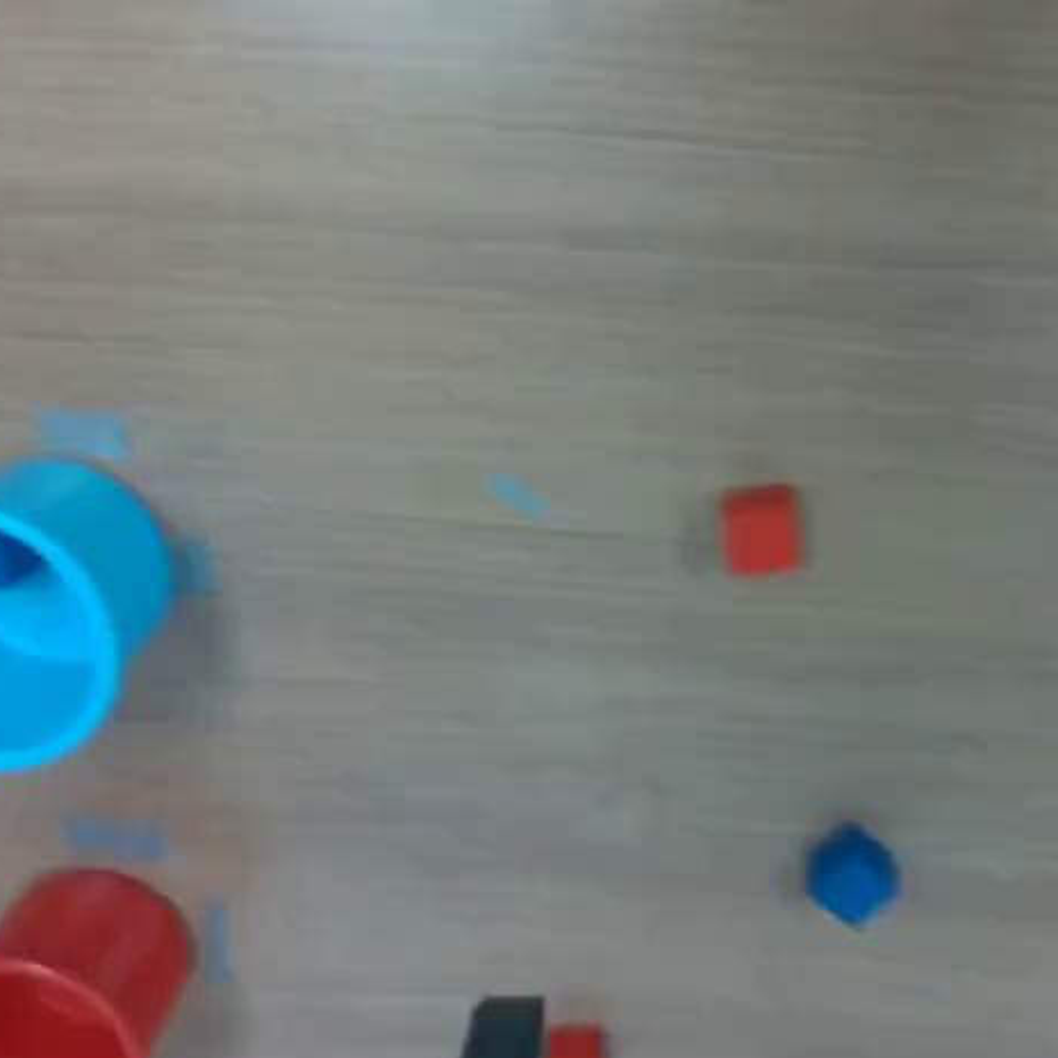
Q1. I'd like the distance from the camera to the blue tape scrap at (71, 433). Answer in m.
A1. 0.511 meters

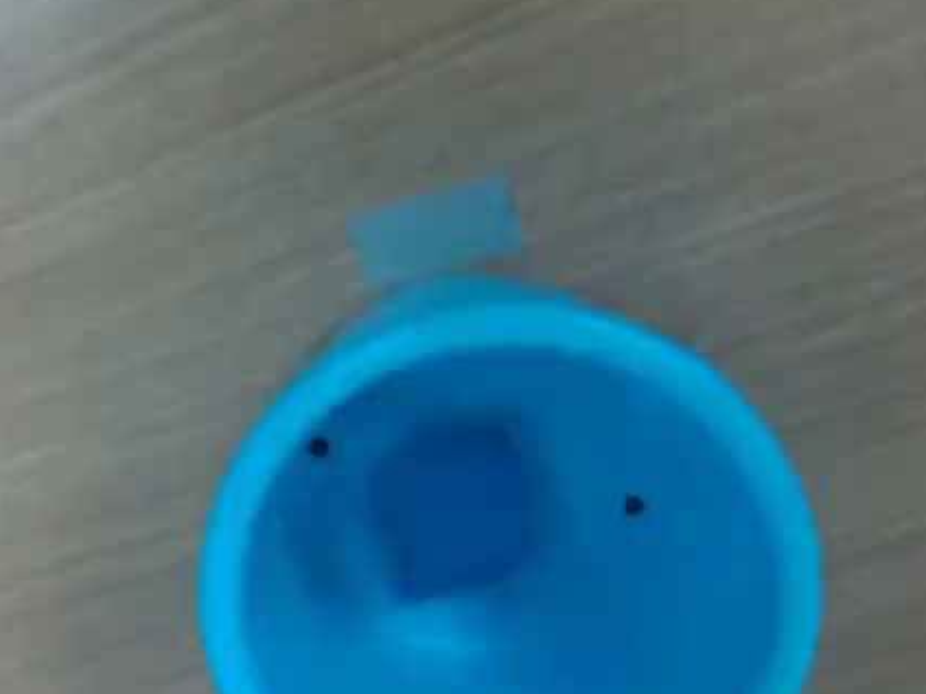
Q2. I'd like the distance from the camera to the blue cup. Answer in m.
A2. 0.288 meters

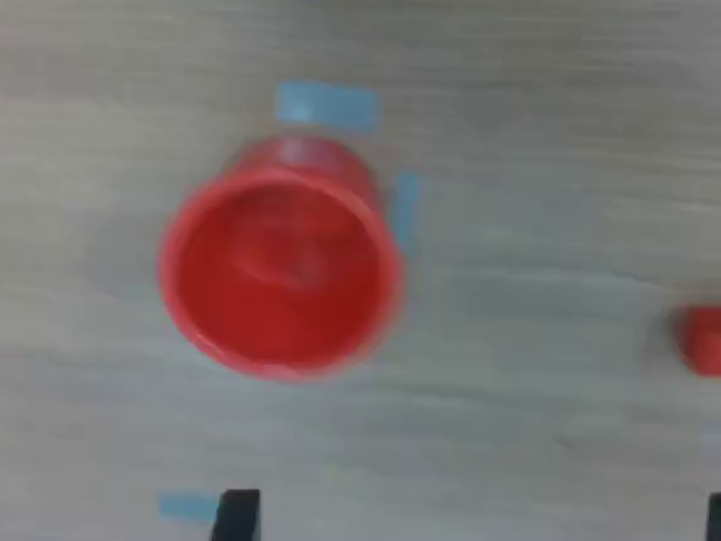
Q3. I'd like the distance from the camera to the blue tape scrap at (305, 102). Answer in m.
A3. 0.336 meters

